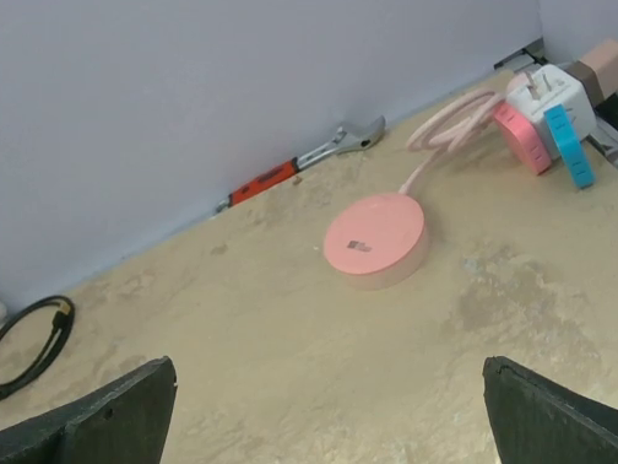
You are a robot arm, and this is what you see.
if the hand moves 50 cm straight ahead, does it still fall short of the beige plug seen at 606,61 -> Nope
How much further along its pointing direction must the tool tip go to reach the level of the flat pink disc seen at 377,238, in centimetres? -> 28.0 cm
Left or right of the gripper: the flat pink disc seen at 377,238? -> Right
How far away from the fingertips is the pink plug seen at 518,138, in centimetres? -> 37.9 cm
For alignment with the beige plug seen at 606,61, is a rightward move of the end effector required? -> Yep
How far would the fingers have to move in a straight line to touch the blue plug seen at 573,150, in centimetres? -> 36.9 cm
